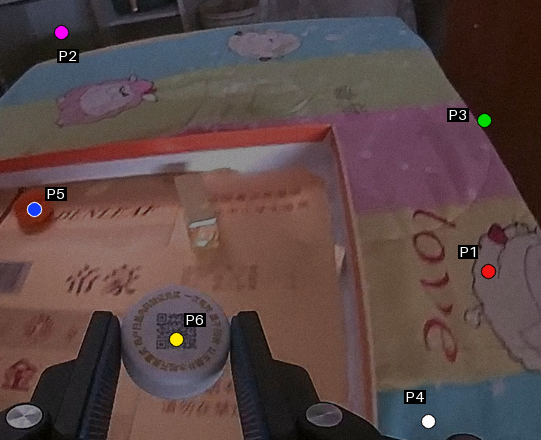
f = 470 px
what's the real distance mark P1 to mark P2 206.9 cm
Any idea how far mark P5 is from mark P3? 86.1 cm
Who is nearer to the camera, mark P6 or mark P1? mark P6
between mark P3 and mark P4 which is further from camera mark P3
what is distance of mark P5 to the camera 32.4 cm
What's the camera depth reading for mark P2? 183.4 cm
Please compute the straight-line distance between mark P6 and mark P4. 14.7 cm
